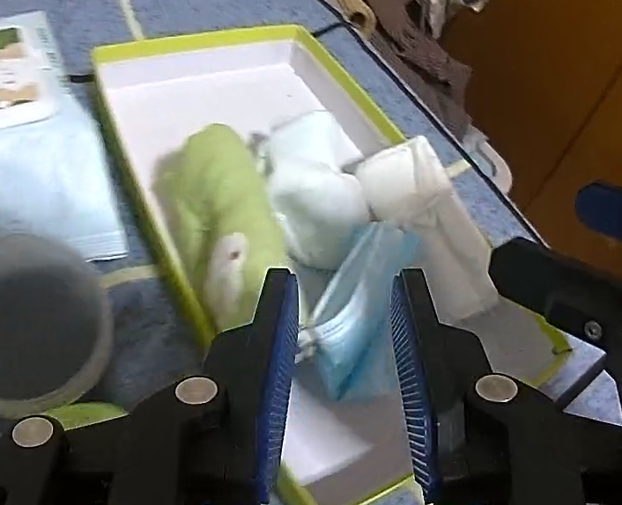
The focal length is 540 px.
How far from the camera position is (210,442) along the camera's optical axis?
3.10 inches

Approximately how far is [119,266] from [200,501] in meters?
0.195

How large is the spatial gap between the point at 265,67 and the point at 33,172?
0.213 meters

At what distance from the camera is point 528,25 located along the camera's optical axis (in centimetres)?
93.8

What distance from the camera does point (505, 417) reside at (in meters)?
0.076

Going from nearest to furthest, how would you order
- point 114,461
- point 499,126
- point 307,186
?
point 114,461
point 307,186
point 499,126

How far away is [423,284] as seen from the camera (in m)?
0.117

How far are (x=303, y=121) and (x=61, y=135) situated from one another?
0.391 feet

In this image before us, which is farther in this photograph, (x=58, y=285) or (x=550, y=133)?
(x=550, y=133)

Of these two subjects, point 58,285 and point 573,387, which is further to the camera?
point 573,387

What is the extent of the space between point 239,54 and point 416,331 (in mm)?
300

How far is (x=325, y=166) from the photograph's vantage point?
0.263m

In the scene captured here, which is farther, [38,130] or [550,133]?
[550,133]

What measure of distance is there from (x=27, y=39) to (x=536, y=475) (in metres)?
0.285

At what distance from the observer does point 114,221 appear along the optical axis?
22.5 cm

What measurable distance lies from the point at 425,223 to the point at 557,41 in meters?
0.841

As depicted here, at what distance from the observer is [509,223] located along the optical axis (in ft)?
1.083

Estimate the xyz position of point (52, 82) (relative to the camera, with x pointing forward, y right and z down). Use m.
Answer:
(0.219, -0.119, -0.073)

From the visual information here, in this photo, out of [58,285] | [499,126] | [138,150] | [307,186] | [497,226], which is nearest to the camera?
[58,285]

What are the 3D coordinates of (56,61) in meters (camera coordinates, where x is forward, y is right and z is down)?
(0.236, -0.128, -0.089)

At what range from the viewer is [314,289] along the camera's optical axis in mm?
271

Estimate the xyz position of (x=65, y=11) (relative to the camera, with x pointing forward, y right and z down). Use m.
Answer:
(0.358, -0.193, -0.176)

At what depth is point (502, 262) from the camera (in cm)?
14.9
